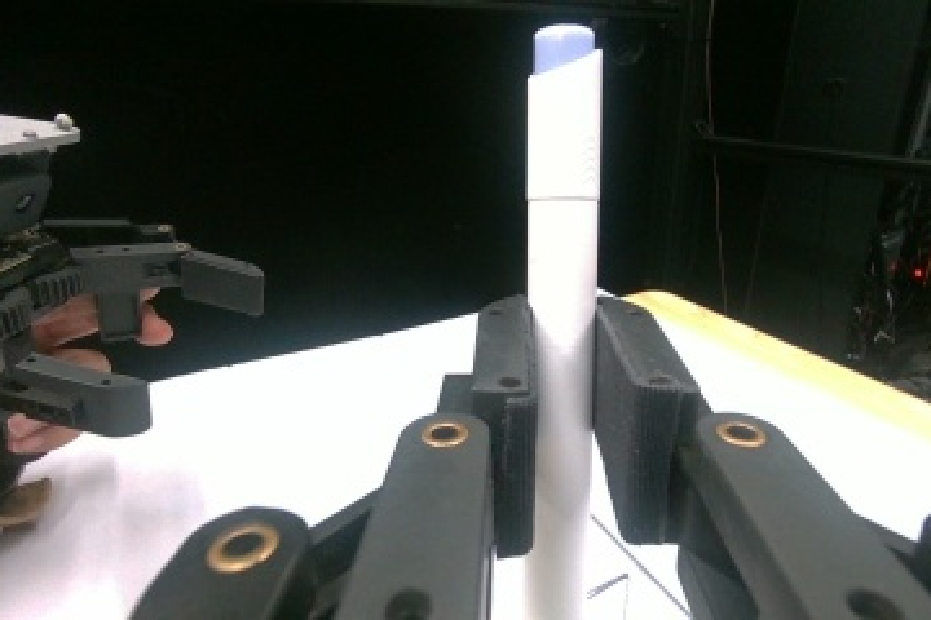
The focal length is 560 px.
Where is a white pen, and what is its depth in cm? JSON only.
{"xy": [562, 259], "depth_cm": 9.5}
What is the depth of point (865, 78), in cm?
136.4
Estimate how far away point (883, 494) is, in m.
0.32
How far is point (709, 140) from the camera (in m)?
1.34
